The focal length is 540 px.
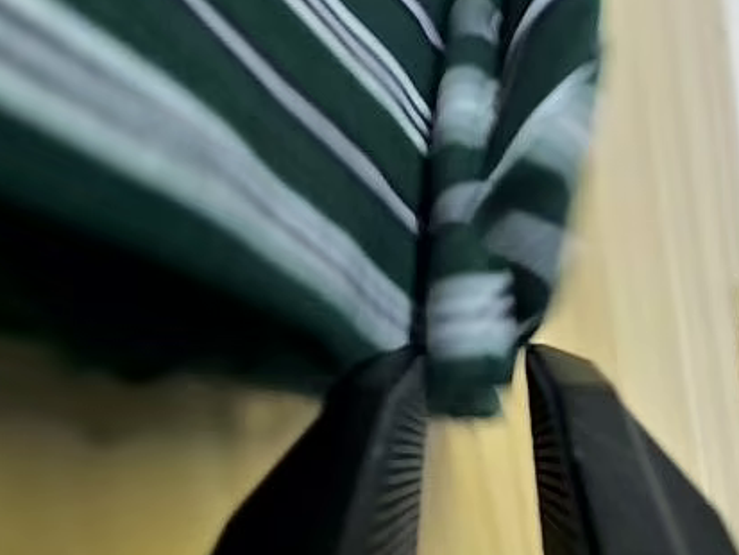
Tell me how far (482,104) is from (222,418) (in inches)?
3.55

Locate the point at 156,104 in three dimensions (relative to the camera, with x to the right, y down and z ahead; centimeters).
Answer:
(-3.5, -2.8, 9.7)

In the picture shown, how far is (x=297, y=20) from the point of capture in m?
0.12

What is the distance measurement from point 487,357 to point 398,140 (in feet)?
0.18

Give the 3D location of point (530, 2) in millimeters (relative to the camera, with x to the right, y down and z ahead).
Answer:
(40, -68, 136)

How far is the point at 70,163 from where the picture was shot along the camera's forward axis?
86 millimetres

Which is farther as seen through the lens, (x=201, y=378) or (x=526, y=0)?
(x=526, y=0)

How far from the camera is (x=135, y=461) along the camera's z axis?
3.52 inches

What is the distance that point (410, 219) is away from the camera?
123 mm

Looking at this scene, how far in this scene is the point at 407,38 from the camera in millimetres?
137

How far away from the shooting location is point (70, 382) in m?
0.09

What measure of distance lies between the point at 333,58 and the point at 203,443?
0.265 ft

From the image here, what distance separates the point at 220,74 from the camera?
105 millimetres

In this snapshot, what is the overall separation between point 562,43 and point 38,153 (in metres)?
0.11

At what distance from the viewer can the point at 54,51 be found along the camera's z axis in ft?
0.29

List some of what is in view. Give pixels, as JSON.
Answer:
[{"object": "T-shirt", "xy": [471, 308]}]

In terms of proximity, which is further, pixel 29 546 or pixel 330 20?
pixel 330 20
